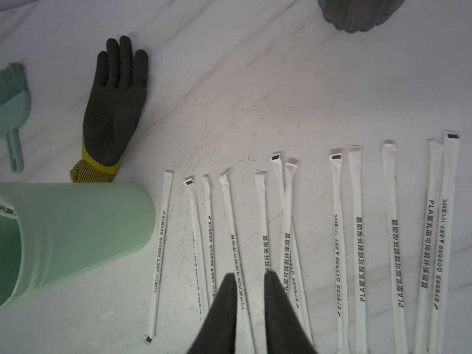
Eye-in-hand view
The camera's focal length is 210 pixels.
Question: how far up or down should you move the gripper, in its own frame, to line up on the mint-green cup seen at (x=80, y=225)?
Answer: Down by 0.055 m.

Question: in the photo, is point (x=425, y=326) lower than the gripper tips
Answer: Yes.

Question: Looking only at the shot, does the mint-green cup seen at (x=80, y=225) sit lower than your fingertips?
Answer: No.

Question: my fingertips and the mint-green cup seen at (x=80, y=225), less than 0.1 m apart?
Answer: No.

